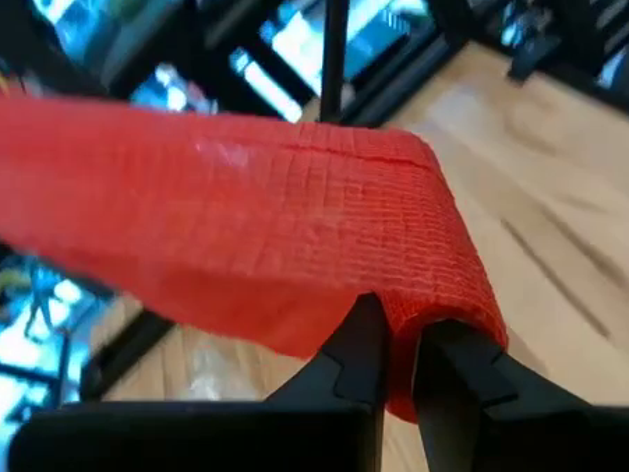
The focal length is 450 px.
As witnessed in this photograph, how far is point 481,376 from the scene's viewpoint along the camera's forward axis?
0.064 metres

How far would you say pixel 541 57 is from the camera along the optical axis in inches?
17.78

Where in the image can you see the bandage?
(248, 218)

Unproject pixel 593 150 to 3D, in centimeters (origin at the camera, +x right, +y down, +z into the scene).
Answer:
(24.1, -7.4, 37.1)

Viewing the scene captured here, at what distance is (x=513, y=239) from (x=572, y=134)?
11.3 cm

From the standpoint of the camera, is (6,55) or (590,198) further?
(6,55)

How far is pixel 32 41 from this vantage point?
52.3 centimetres

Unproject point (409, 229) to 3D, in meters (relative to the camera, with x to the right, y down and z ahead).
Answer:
(0.024, -0.002, 0.111)

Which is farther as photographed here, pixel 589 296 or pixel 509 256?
pixel 509 256

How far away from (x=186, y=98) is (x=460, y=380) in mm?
965

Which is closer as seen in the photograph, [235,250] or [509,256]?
[235,250]

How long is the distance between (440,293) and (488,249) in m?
0.327

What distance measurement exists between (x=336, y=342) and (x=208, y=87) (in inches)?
36.81

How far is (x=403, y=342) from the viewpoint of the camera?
0.093 m

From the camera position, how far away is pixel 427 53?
0.575 metres

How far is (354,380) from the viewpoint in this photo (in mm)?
65

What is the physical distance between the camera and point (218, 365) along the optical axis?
550 mm

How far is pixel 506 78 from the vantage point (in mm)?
480
